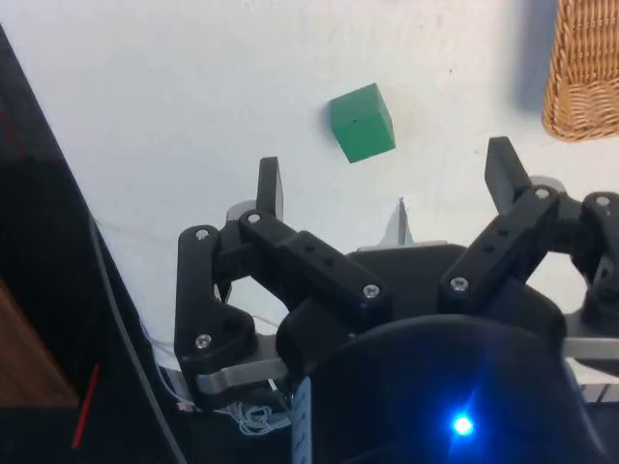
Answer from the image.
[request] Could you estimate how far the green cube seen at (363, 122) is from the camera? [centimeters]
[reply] 56.3 cm
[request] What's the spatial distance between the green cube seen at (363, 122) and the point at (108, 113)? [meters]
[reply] 0.271 m
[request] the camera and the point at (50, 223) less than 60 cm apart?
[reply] No
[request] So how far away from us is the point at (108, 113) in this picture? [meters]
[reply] 0.624 m
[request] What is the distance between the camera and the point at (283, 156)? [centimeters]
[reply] 65.8 cm
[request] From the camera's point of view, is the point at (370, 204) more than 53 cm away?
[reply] Yes
